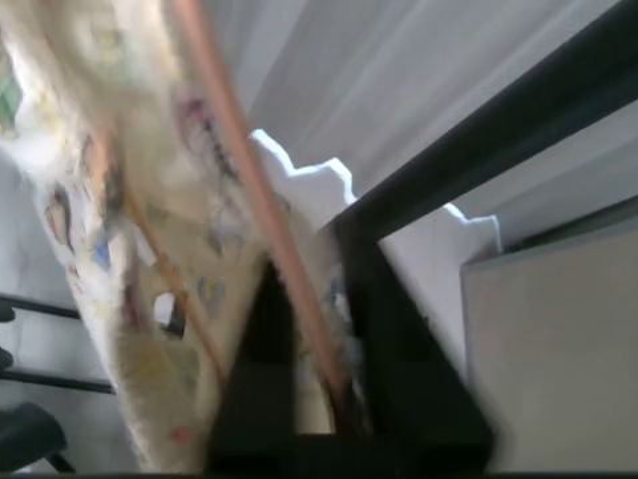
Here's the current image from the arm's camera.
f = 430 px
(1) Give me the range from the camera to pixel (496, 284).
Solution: 131.6 centimeters.
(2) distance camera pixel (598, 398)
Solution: 100.6 centimeters.
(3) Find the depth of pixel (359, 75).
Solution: 98.5 centimeters.
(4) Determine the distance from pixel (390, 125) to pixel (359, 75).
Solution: 20.8 centimeters.
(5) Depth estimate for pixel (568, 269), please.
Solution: 114.4 centimeters.
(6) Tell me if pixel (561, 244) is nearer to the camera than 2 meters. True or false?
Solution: True.
